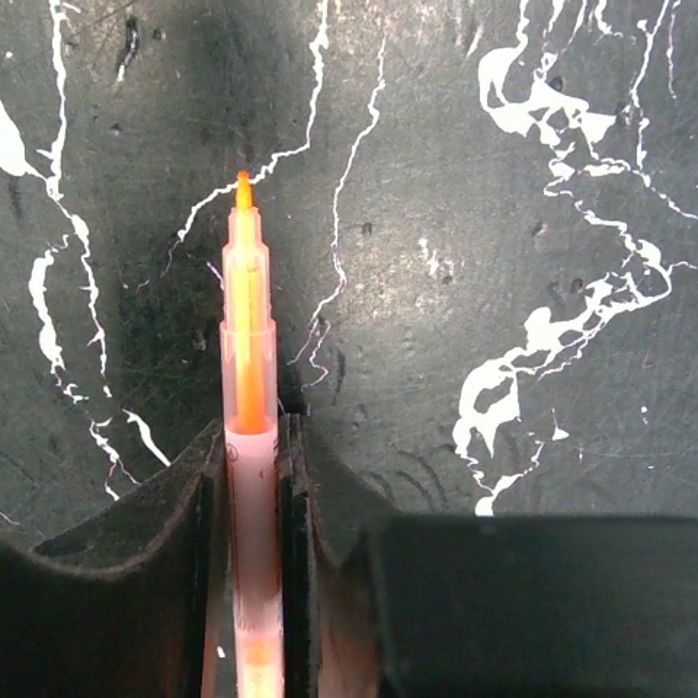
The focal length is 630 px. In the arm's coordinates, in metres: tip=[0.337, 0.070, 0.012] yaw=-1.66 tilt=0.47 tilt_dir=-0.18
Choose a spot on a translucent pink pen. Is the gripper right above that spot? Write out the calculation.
Translucent pink pen: at (250, 355)
Where the gripper would land: (256, 428)
Offset right in the image ≈ 0.000 m
Offset up in the image ≈ 0.027 m
Image right, in the arm's axes = (cos(yaw), sin(yaw)) = (cos(-1.66), sin(-1.66)) = (-0.089, -0.996)
Image up, in the arm's axes = (-sin(yaw), cos(yaw)) = (0.996, -0.089)
Move = offset right · image right + offset up · image up = 0.000 · (-0.089, -0.996) + 0.027 · (0.996, -0.089) = (0.027, -0.002) m
Target = tip + move = (0.337, 0.070) + (0.027, -0.002) = (0.364, 0.068) m
Length of the move = √(0.027² + (-0.002)²) = 0.027 m
Lined up (within 0.02 m)? 0.027 ≥ 0.02, so no
